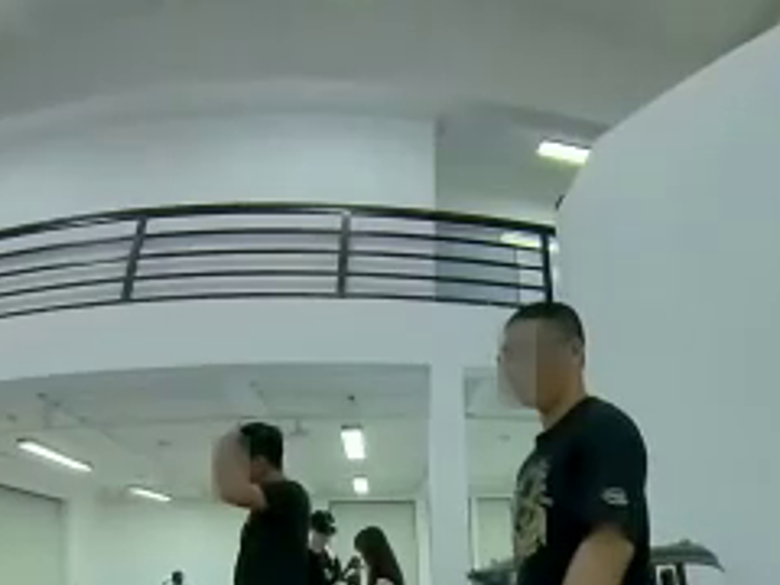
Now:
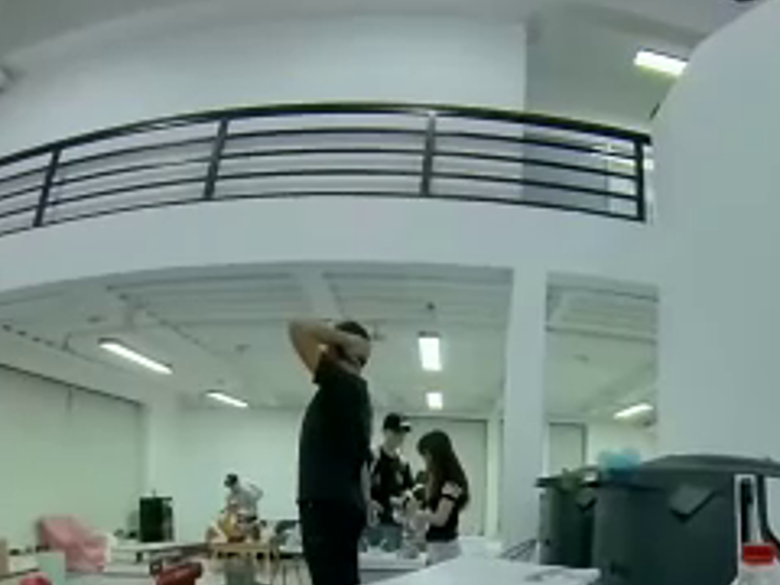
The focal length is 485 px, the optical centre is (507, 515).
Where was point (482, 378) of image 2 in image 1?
[406, 463]
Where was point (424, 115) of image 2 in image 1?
[338, 215]
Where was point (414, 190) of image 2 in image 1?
[331, 289]
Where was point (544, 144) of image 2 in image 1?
[455, 240]
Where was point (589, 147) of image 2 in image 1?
[498, 241]
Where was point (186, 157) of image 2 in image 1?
[105, 256]
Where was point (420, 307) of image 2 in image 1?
[342, 400]
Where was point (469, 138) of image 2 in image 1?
[383, 237]
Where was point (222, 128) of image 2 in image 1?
[140, 227]
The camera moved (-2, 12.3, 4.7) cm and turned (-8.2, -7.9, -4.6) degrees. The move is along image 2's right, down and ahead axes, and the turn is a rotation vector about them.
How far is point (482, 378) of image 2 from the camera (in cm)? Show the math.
Match in image 1: (406, 463)
Lens distortion: small
Corrected for the turn = (406, 463) rotated by (8.2, 7.9, 4.6) degrees = (480, 387)
Shift in y = 387 − 378 = 9 px, too small to triangulate
Depth by eye ≈ 568.4 cm
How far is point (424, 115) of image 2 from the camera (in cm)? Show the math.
Match in image 1: (338, 215)
Lens distortion: too large to triangulate
Depth by eye ≈ 284.9 cm
